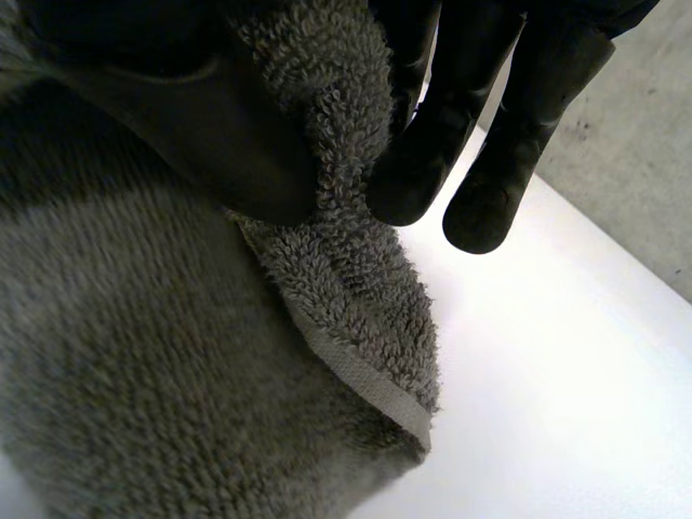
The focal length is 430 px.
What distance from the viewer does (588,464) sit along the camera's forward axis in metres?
0.24

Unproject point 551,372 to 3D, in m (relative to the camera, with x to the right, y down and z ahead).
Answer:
(0.139, 0.077, 0.280)

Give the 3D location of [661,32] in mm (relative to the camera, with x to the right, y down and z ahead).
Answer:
(330, -230, 437)

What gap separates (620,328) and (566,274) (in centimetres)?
6.0

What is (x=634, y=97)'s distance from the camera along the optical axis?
463 millimetres

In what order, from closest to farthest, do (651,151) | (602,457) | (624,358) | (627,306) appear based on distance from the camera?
(602,457) < (624,358) < (627,306) < (651,151)

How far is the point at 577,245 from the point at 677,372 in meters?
0.15

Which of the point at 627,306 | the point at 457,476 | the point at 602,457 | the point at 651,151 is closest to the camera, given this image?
the point at 457,476

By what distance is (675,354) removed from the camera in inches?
13.80

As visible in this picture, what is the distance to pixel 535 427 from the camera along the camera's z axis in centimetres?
24.8

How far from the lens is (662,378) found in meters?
0.32

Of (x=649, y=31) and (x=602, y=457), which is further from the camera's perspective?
(x=649, y=31)

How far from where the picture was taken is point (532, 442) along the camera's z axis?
24.0cm

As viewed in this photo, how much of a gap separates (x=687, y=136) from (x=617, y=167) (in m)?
0.07

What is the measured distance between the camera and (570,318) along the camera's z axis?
0.33 m

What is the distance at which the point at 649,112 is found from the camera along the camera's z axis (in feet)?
1.50

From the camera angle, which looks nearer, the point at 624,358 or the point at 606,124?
the point at 624,358

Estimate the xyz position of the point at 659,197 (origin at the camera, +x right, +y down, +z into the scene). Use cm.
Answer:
(35.5, -6.6, 47.3)

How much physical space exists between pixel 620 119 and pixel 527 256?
0.804 ft

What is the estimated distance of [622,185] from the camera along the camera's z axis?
490 mm

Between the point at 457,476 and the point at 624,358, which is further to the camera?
the point at 624,358

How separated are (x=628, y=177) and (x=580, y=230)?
9.2 centimetres

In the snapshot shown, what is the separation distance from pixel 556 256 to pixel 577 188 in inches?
6.92
